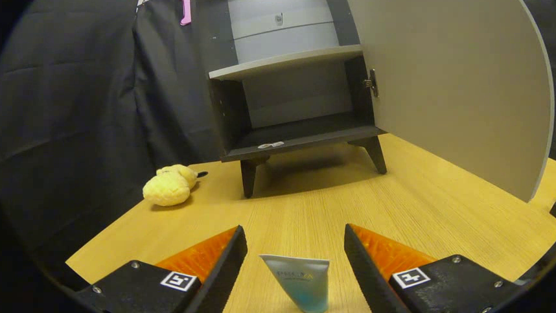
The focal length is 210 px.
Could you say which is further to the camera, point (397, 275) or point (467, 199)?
point (467, 199)

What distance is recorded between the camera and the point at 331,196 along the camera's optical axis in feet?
1.515

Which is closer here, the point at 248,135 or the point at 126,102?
the point at 248,135

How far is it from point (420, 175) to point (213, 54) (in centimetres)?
61.7

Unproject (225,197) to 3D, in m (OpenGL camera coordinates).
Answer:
(-0.141, -0.125, -0.546)

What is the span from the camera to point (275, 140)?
48.4cm

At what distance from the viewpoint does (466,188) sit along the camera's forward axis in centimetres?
32.0

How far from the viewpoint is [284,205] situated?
45.8cm

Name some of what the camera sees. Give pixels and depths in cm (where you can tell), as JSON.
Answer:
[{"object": "desk", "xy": [330, 203], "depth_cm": 43.0}, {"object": "cabinet", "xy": [279, 59], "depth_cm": 39.6}, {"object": "small blue tube", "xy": [300, 283]}, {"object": "yellow plush toy", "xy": [170, 186], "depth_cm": 51.1}]

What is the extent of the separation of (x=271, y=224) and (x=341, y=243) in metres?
0.146

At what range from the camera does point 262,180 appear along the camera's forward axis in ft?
2.039

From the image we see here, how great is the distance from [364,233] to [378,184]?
14.83 inches

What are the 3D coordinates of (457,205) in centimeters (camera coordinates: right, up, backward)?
(33.6, -11.8, -28.9)

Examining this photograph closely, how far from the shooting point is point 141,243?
0.354 meters

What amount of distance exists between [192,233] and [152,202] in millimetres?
227

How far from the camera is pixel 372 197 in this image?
0.411 m

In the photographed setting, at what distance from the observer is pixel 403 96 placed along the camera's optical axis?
0.283 metres

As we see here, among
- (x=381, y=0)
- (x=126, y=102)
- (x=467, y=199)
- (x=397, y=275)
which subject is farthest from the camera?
(x=126, y=102)
